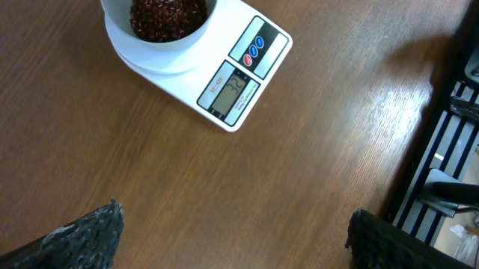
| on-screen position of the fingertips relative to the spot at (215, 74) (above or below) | below |
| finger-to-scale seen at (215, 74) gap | 23.9 centimetres |
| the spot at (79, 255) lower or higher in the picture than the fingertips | lower |
